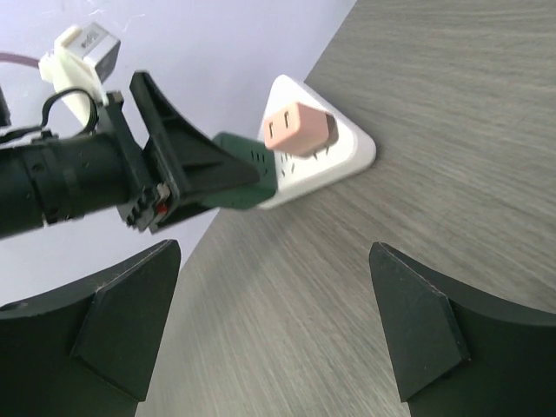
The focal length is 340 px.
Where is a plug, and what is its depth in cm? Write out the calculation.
Position in the image: (296, 130)
Opposite edges: (265, 120), (329, 137)
Span in the image = √((329 − 265)² + (137 − 120)²) = 66 px
True span ≈ 5.1 cm
Depth = focal length × true span / span in the image = 340 × 5.1 / 66 = 26.3 cm
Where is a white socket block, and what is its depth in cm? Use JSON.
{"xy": [300, 175], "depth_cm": 29.7}
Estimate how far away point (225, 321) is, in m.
0.357
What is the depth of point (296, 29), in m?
0.439
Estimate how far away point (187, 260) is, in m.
0.499
